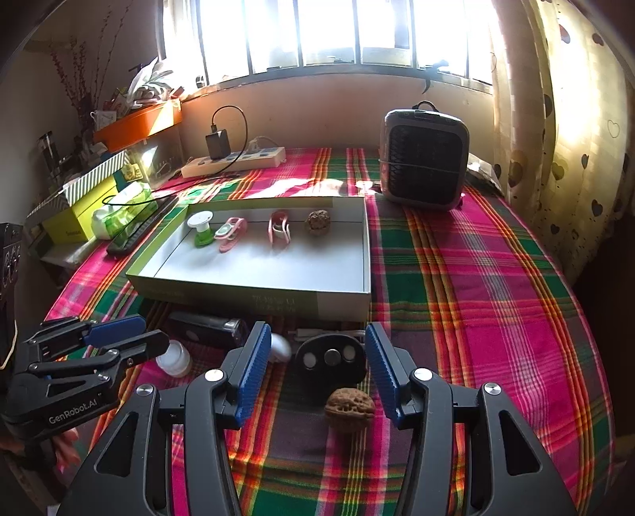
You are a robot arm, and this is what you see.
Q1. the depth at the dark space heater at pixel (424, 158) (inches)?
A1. I'd say 10.1 in.

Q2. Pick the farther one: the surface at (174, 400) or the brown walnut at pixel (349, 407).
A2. The farther one is the brown walnut at pixel (349, 407).

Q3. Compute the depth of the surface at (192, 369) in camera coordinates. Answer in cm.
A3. Somewhere near 16.4 cm.

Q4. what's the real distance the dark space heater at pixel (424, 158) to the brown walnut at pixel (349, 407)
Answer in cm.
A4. ~27.6 cm

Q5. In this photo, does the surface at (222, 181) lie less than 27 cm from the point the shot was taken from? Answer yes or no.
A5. No

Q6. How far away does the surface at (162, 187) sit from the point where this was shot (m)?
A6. 0.489 m.

